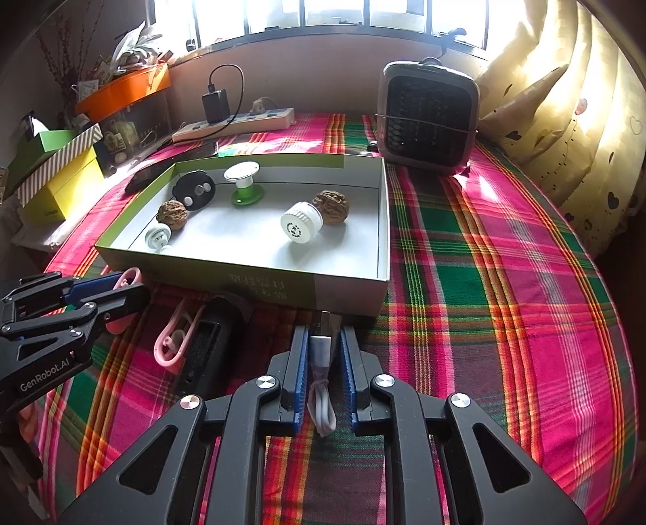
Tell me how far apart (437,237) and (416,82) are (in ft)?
0.562

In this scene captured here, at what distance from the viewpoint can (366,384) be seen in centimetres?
7.8

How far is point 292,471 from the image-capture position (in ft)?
0.300

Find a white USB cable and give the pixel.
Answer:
[320, 351]

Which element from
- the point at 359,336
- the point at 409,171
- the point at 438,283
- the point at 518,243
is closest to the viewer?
the point at 359,336

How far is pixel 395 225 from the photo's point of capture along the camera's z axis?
0.667 feet

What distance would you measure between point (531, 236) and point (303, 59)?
21.72 inches

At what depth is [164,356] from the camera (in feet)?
0.388

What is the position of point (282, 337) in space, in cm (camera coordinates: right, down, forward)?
(-2.3, 3.9, 14.2)

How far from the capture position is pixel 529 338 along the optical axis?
12.6cm

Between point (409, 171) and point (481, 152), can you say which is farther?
point (481, 152)

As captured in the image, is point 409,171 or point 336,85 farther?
point 336,85

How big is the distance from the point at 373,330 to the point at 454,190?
200 millimetres

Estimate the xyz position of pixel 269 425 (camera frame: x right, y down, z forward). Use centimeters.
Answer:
(-1.6, 4.7, 6.5)

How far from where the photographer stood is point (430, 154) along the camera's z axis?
0.244 metres

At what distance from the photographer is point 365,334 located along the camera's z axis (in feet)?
0.463

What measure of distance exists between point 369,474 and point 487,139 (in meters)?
0.603

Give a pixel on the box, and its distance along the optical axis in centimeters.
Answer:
(263, 282), 13.7 centimeters

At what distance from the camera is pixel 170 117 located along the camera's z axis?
19.93 inches
